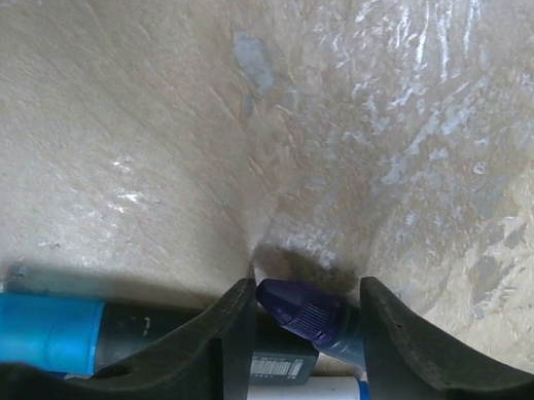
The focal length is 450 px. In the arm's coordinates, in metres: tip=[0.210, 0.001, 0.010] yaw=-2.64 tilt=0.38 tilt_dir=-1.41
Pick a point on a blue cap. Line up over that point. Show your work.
Blue cap: at (36, 330)
Where the gripper would land: (308, 286)
Error right in the picture ~ -0.082 m
Error up in the picture ~ 0.000 m
Picture right, in the arm's axes = (cos(yaw), sin(yaw)) = (cos(-2.64), sin(-2.64)) = (-0.877, -0.481)
Picture up, in the arm's axes = (-sin(yaw), cos(yaw)) = (0.481, -0.877)
Move = error right * picture right + error up * picture up = -0.082 * (-0.877, -0.481) + 0.000 * (0.481, -0.877) = (0.072, 0.039) m
New position = tip + move = (0.210, 0.001) + (0.072, 0.039) = (0.282, 0.040) m
Distance to move = sqrt(0.072**2 + 0.039**2) = 0.082 m
Already lined up (within 0.02 m)? 0.082 >= 0.02, so no
